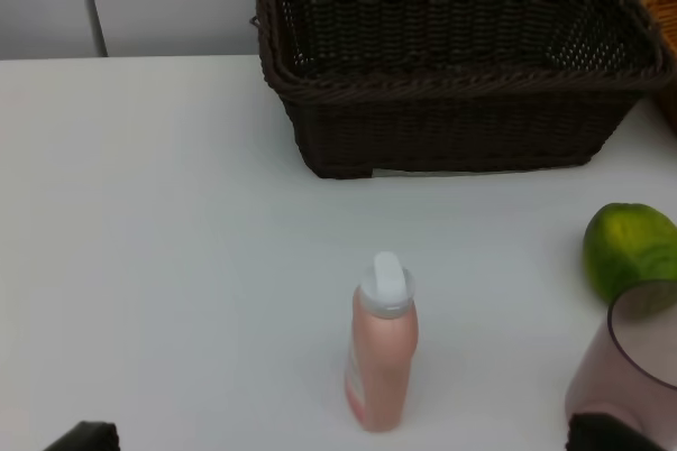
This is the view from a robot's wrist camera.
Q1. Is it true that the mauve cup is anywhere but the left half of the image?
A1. yes

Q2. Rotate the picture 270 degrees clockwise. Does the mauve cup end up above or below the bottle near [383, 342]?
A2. above

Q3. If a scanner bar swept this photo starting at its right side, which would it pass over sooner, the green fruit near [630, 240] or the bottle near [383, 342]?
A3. the green fruit

